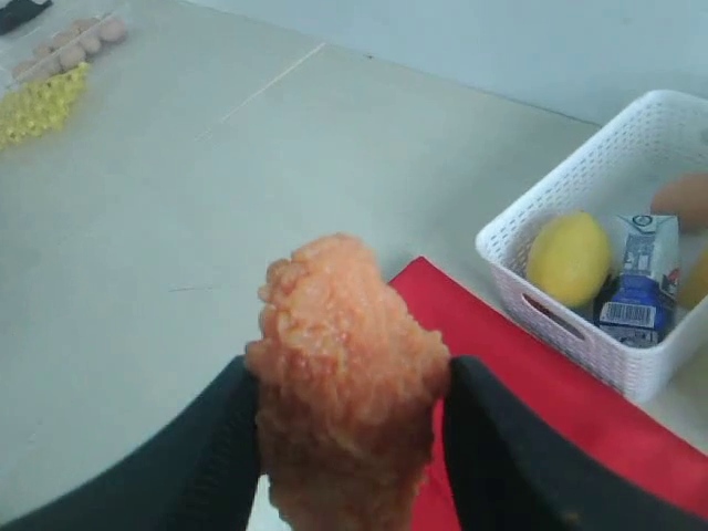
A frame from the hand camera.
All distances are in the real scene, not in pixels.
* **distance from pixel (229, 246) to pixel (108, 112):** 22 in.
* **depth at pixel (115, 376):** 23 in.
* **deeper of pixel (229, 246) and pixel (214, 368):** Pixel (229, 246).
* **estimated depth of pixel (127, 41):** 49 in.
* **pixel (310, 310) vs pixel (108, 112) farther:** Pixel (108, 112).
